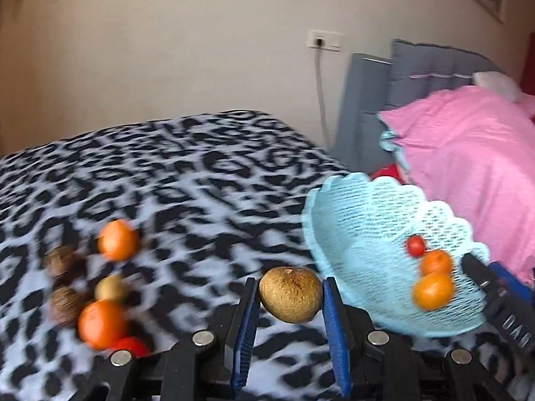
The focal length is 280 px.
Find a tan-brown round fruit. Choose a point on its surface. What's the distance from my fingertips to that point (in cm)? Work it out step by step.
Where the fingertips would meet: pixel (289, 287), depth ≈ 13.1 cm
Tan-brown round fruit: pixel (292, 292), depth ≈ 10.9 cm
Ahead = object depth - fingertip depth = 10.9 - 13.1 = -2.2 cm
Right of the fingertips ≈ 0.1 cm
Down from the fingertips ≈ -0.4 cm
Straight-line distance = sqrt(ahead^2 + right^2 + down^2) = sqrt((-2.2)^2 + 0.1^2 + (-0.4)^2) = 2.2 cm
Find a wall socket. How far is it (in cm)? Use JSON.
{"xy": [332, 38], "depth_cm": 113.2}
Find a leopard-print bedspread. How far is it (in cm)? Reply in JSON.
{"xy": [214, 191], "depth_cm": 33.6}
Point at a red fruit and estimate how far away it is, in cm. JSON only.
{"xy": [414, 243], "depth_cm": 29.6}
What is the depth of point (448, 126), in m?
1.055
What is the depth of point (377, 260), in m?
0.290
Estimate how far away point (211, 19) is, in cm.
86.7
